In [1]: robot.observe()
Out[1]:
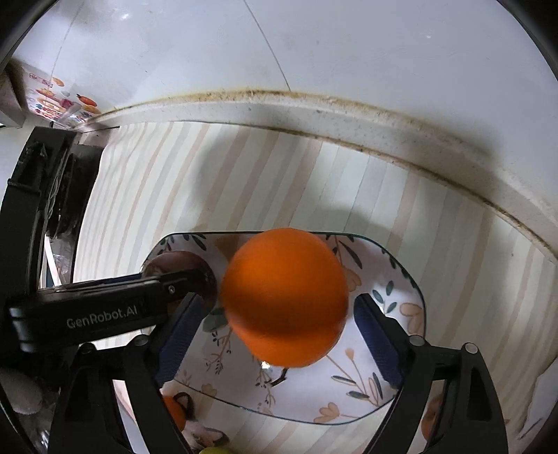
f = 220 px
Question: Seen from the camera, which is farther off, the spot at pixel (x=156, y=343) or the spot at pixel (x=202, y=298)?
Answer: The spot at pixel (x=202, y=298).

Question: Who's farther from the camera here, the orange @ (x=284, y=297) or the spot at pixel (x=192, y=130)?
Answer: The spot at pixel (x=192, y=130).

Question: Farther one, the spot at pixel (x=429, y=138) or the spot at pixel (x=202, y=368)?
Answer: That would be the spot at pixel (x=202, y=368).

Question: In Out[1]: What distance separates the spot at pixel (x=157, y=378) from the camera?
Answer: The spot at pixel (x=157, y=378) sits about 5.7cm away.

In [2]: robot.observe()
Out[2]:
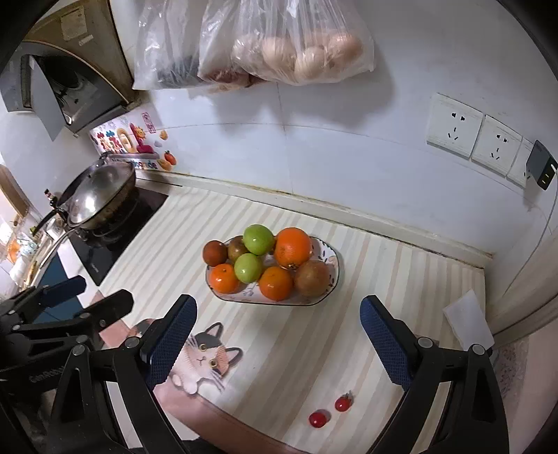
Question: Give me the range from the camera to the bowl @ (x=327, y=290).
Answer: 38.7cm.

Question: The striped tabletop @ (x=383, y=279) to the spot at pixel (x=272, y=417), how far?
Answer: Around 34.3cm.

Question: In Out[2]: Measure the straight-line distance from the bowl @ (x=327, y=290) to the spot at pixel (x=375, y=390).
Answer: Around 21.4cm, point to point.

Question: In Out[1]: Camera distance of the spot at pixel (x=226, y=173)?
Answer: It's about 21.5cm away.

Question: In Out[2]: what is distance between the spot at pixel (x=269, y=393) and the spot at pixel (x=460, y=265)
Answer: About 50.6cm, straight-line.

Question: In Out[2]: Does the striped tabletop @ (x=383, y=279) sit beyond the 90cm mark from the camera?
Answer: no

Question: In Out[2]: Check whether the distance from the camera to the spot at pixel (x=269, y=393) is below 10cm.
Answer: no

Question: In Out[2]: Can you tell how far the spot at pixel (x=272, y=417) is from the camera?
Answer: It's 27.3cm away.

